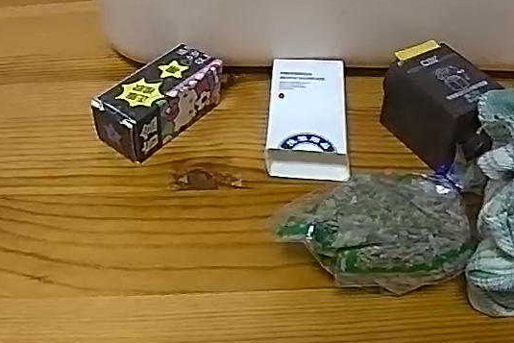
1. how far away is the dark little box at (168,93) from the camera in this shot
28.3 centimetres.
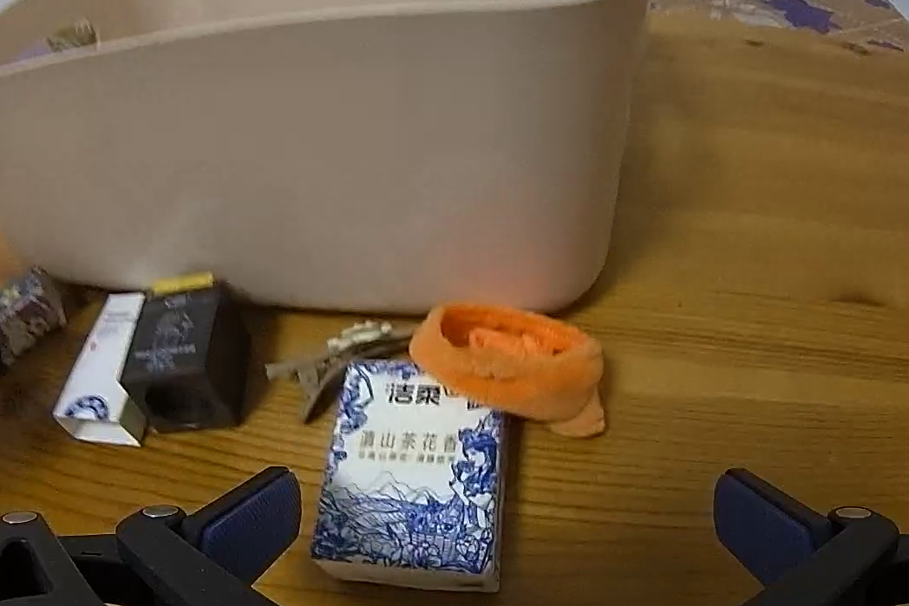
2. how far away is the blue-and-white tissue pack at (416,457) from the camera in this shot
17.0 centimetres.
